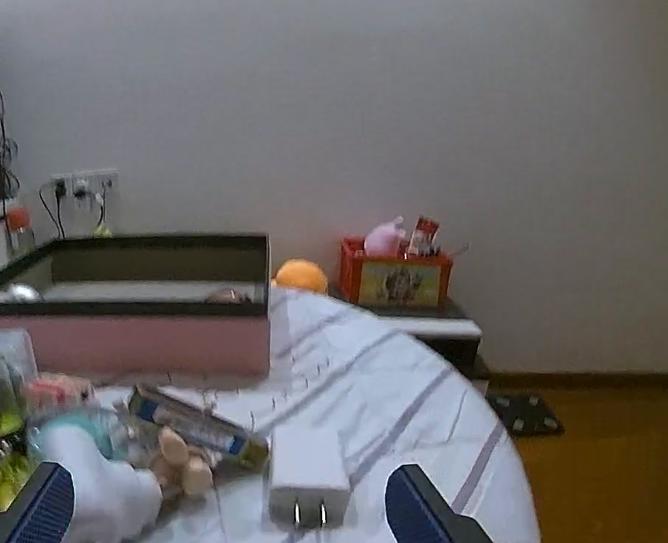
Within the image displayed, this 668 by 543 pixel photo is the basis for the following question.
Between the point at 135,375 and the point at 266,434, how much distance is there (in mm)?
120

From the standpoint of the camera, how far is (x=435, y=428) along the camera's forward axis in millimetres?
276

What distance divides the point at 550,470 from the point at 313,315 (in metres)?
1.24

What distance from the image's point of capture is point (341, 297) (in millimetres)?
1380

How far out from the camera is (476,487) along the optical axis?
223 mm

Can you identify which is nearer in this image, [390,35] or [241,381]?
[241,381]

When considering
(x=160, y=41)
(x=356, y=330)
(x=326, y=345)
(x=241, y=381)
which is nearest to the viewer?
(x=241, y=381)

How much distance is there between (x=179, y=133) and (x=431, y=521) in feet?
4.66

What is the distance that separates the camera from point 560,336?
1.73m

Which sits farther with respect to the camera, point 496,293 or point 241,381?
point 496,293

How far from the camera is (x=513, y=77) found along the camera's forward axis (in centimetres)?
142.7

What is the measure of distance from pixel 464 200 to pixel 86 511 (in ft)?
5.01

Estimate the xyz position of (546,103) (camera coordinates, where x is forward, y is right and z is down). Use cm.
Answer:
(146.7, 80.1, -62.7)

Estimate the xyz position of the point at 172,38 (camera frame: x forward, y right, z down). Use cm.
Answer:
(123.7, -45.1, -75.0)

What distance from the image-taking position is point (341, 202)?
146.3 centimetres

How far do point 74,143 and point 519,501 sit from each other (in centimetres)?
151.1

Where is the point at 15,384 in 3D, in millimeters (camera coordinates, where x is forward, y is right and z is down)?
(228, -197, 66)

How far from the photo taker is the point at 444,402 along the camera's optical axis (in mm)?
308

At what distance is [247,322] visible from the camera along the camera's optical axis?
1.027 ft

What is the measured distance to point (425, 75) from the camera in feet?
4.55

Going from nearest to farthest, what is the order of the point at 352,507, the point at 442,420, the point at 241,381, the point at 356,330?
the point at 352,507, the point at 442,420, the point at 241,381, the point at 356,330

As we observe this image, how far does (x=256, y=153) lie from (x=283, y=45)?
14.37 inches
